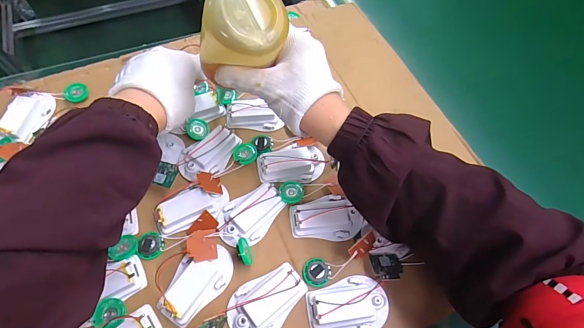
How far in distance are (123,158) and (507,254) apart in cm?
28.9

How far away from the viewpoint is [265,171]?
0.376 meters

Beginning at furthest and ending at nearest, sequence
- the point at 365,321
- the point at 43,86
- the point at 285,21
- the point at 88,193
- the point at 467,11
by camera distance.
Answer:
the point at 467,11, the point at 43,86, the point at 365,321, the point at 285,21, the point at 88,193

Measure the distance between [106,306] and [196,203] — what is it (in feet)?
0.413

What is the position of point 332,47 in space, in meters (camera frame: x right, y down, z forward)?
(0.061, -0.177, 0.490)

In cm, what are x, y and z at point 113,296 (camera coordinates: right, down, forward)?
(-17.3, 12.8, 31.4)

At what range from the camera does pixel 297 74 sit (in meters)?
0.272

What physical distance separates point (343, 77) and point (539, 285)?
0.331 m

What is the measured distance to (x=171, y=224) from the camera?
1.117 feet

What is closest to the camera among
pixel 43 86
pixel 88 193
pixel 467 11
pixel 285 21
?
pixel 88 193

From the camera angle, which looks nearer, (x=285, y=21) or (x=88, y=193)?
(x=88, y=193)

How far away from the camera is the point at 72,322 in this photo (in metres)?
0.192

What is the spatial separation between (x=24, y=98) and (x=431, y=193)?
1.570ft

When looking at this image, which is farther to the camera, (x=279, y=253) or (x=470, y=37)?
(x=470, y=37)

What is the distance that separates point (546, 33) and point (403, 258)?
1.568 ft

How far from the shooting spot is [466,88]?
727mm

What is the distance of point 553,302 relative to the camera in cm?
21.7

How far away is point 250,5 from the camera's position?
239mm

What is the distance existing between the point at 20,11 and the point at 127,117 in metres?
1.672

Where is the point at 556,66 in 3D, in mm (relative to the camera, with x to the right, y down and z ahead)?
(422, -156, 517)

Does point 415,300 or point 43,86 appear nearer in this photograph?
point 415,300

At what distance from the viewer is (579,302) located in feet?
0.682

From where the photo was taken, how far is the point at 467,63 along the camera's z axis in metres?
0.715
